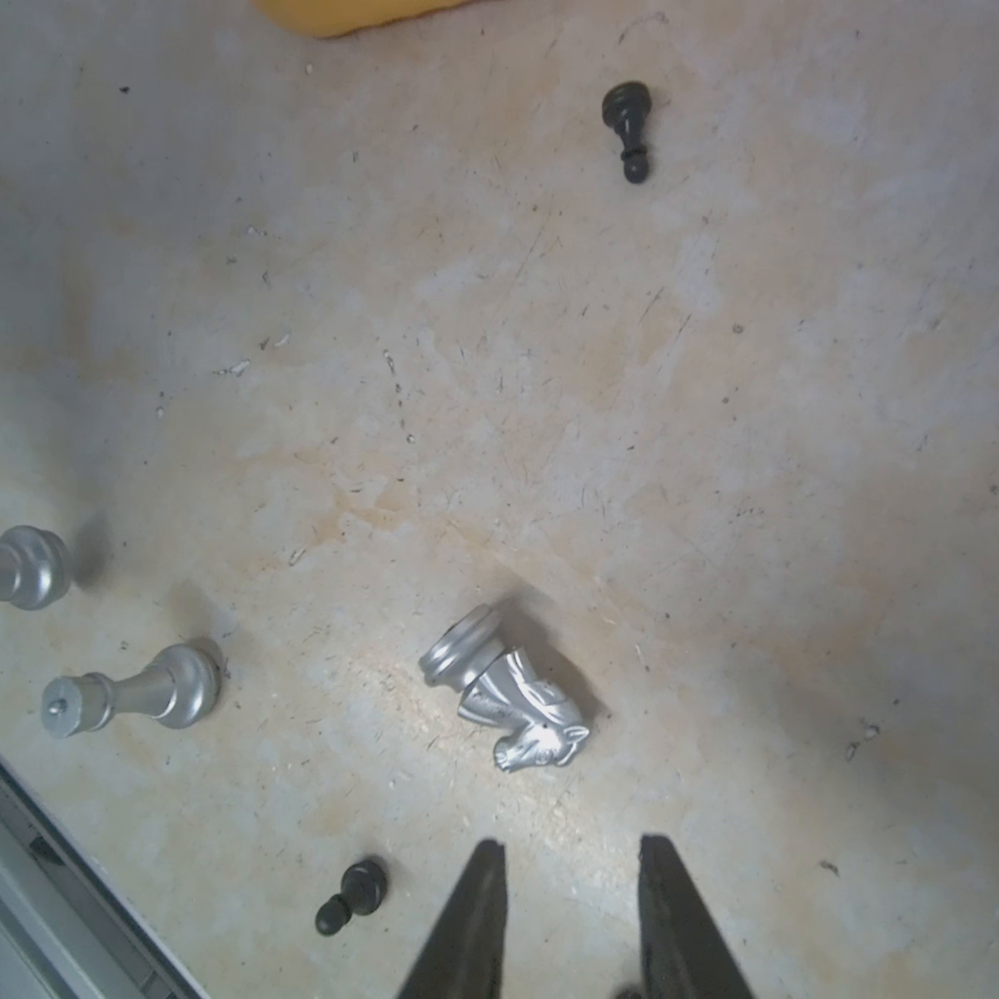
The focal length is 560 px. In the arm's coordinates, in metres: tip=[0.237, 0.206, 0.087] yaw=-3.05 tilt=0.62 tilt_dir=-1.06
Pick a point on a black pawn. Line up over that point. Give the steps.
Black pawn: at (625, 106)
Spot straight below the gripper: (650, 728)
Offset right in the picture ≈ -0.004 m
Offset up in the picture ≈ 0.176 m
Picture right, in the arm's axes = (cos(yaw), sin(yaw)) = (cos(-3.05), sin(-3.05)) = (-0.996, -0.091)
Picture up, in the arm's axes = (-sin(yaw), cos(yaw)) = (0.091, -0.996)
Move = offset right × picture right + offset up × picture up = -0.004 × (-0.996, -0.091) + 0.176 × (0.091, -0.996) = (0.020, -0.175) m
Target = tip + move = (0.237, 0.206) + (0.020, -0.175) = (0.257, 0.031) m
Distance to move = √(0.020² + (-0.175)²) = 0.176 m
Lined up to begin with (within 0.02 m)? 0.176 ≥ 0.02, so no
